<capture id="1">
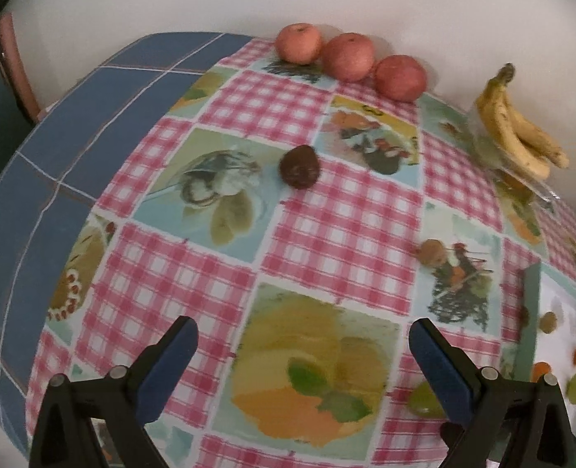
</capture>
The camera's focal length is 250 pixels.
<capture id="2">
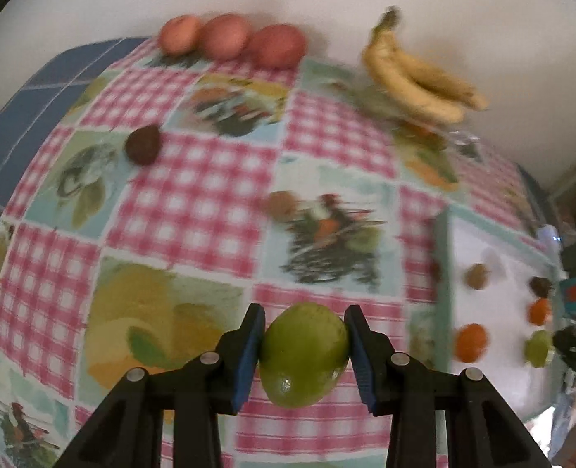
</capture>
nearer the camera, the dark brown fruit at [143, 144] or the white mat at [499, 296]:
the dark brown fruit
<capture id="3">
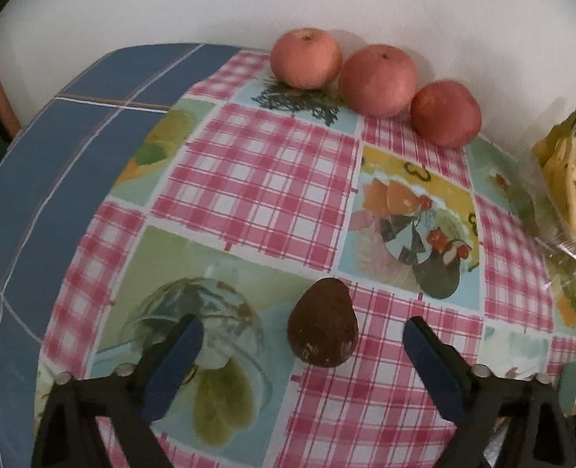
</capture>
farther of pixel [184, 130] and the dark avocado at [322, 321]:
pixel [184, 130]
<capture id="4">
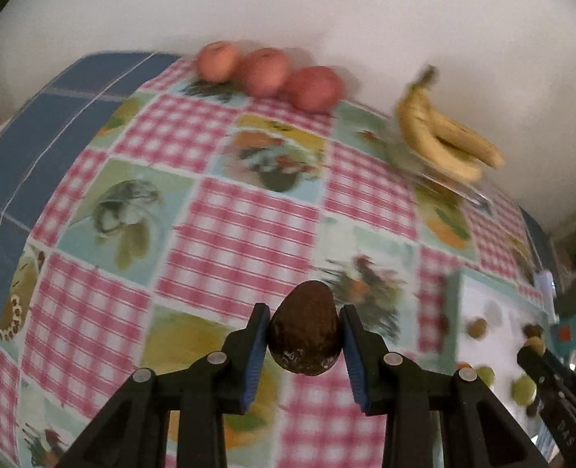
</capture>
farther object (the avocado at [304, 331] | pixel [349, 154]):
pixel [349, 154]
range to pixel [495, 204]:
38.5 cm
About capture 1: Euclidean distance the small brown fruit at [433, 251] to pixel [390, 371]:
10.2 cm
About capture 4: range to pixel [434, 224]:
28.8 cm
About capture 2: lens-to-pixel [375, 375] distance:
6.8 cm
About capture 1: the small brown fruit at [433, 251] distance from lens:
18.4 cm
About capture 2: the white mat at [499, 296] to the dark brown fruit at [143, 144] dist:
39.4 cm
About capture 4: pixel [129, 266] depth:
18.2 cm
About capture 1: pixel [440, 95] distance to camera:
33.5 cm
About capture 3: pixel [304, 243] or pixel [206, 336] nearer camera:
pixel [206, 336]
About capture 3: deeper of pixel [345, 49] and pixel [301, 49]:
pixel [345, 49]
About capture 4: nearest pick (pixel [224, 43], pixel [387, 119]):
pixel [224, 43]
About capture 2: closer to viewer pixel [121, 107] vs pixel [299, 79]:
pixel [121, 107]
